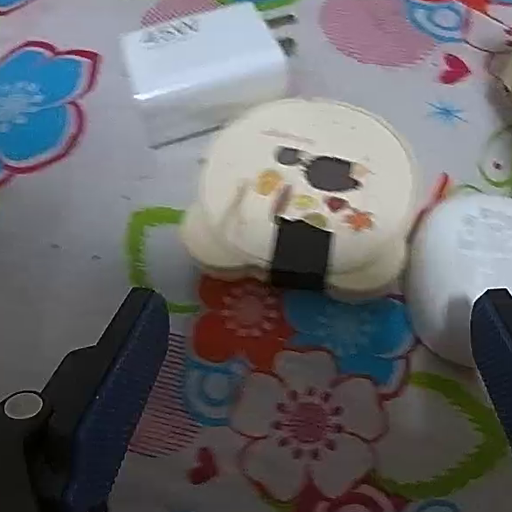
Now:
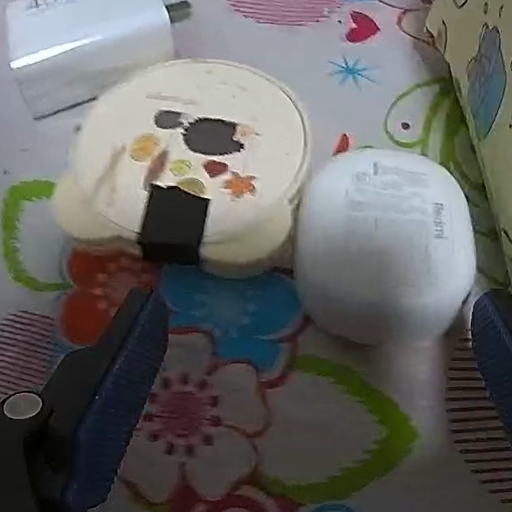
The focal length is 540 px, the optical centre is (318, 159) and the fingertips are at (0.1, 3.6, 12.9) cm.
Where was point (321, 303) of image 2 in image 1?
[431, 328]
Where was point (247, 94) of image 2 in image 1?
[359, 134]
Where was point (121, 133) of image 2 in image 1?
[245, 167]
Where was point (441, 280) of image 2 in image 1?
out of view
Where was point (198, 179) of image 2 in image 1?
[321, 213]
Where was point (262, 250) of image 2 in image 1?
[381, 279]
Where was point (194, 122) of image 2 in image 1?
[313, 160]
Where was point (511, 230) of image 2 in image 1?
out of view
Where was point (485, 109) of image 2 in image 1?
out of view
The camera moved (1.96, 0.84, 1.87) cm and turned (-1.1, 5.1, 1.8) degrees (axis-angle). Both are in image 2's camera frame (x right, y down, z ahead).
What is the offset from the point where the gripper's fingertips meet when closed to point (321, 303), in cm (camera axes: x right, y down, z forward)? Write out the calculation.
In image 1: (431, 328)
Lens distortion: too large to triangulate
Depth by eye ≈ 12.6 cm
Right of the camera = (x − centre x) × depth ÷ focal length = (321 − 318) × 12.6 ÷ 540 = 0.1 cm
Down from the camera = (y − centre y) × depth ÷ focal length = (303 − 159) × 12.6 ÷ 540 = 3.4 cm
From the fingertips = (right, down, depth) − fingertips = (0.1, 3.4, 12.6) − (0.1, 3.6, 12.9) = (0.0, -0.2, -0.3) cm
Between the fingers? yes
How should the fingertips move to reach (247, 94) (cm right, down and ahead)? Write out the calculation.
In image 1: (359, 134)
Lens distortion: small
With the camera's turn undone = (359, 134) rotated by (1.1, -5.1, -1.8) degrees = (310, 123)
Shift in x = 310 − 247 = 63 px
Pixels from centre = 310 − 318 = -8 px
Depth = (focal length × move right − pixels from centre × move ahead) ÷ shift = (540 × 1.96 − (-8) × 1.87) ÷ 63 = (1058.4 − (-14.96)) ÷ 63 = 1073.36 ÷ 63 = 17.0 cm
Right of the camera = (x − centre x) × depth ÷ focal length = (247 − 318) × 17.0 ÷ 540 = -2.2 cm
Down from the camera = (y − centre y) × depth ÷ focal length = (94 − 159) × 17.0 ÷ 540 = -2.0 cm
From the fingertips = (right, down, depth) − fingertips = (-2.2, -2.0, 17.0) − (0.1, 3.6, 12.9) = (-2.3, -5.6, 4.1) cm
Between the fingers? no
